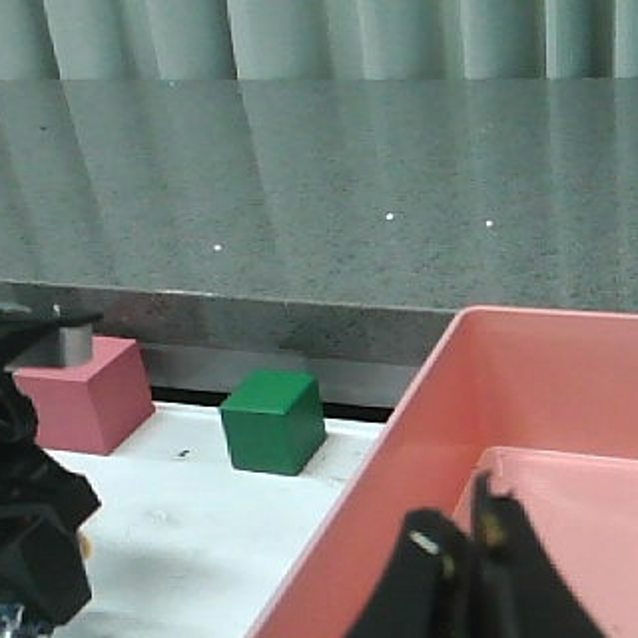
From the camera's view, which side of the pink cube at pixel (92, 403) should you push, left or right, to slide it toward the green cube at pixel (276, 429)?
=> left
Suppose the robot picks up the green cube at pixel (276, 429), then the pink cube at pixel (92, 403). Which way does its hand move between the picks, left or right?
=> left
